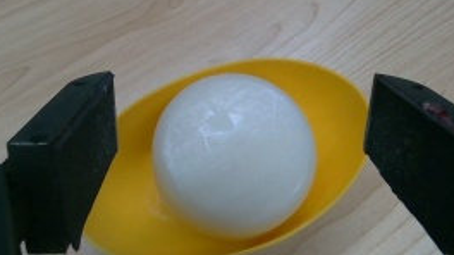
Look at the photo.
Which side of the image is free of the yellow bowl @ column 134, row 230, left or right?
right

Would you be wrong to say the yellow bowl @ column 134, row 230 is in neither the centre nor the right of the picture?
no

